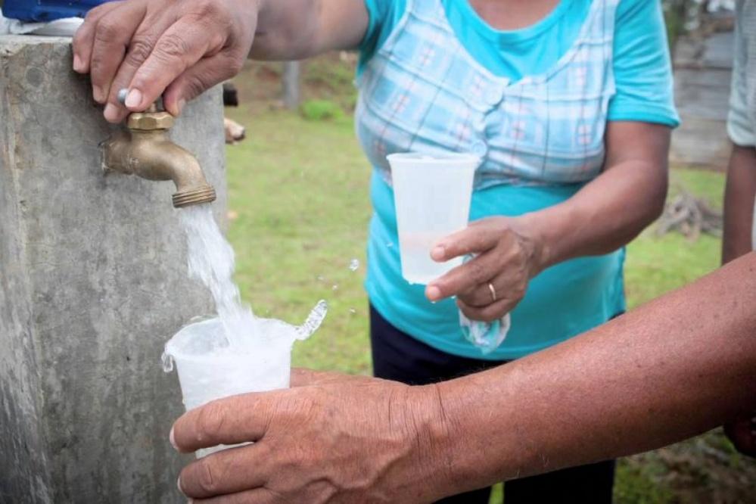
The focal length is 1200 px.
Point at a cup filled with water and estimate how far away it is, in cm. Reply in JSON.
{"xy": [234, 360], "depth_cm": 75.2}
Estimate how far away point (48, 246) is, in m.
0.823
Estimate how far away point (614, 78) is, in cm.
104.7
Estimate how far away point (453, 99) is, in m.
1.041
